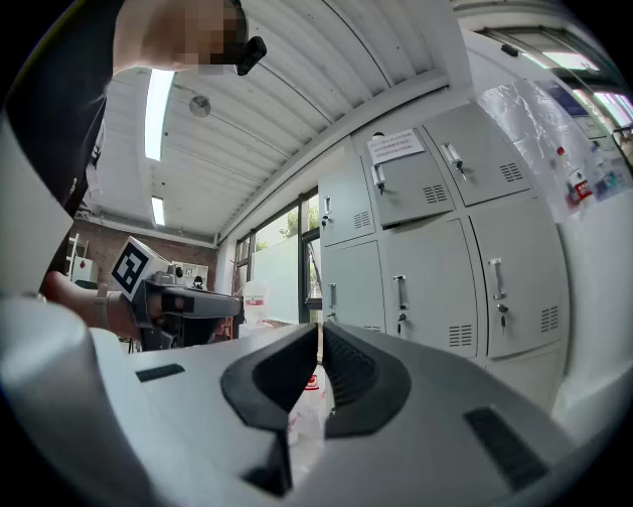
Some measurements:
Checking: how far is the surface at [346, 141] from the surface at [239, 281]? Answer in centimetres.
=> 386.9 cm.
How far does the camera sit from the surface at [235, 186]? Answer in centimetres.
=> 235.9 cm.
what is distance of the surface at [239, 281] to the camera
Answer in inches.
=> 147.7 in.
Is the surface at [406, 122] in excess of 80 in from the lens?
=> Nope.
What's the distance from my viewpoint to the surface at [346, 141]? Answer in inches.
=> 53.2 in.
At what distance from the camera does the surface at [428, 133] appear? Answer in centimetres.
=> 43.0 cm.
